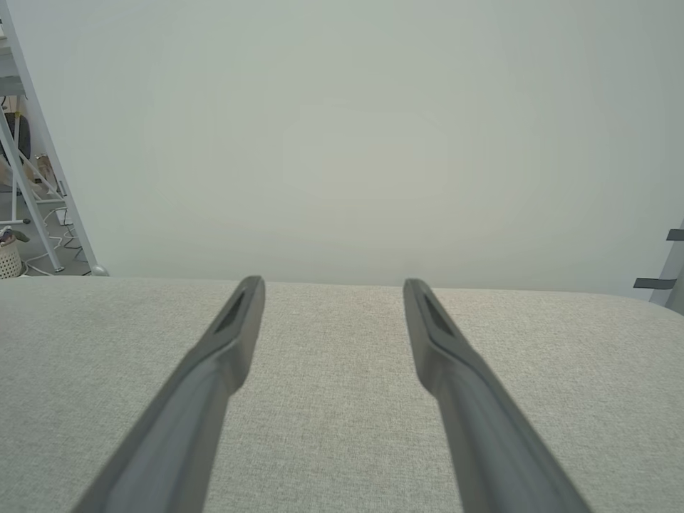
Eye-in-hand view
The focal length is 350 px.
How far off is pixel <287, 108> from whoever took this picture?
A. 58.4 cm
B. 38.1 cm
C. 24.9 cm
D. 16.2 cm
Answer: A
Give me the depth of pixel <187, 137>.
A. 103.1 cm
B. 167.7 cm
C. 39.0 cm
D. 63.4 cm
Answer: D
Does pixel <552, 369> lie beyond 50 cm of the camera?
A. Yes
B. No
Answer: B
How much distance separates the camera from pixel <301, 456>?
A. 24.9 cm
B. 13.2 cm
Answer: A
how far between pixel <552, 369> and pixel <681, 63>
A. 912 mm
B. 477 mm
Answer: B
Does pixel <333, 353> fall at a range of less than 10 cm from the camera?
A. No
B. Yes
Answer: A
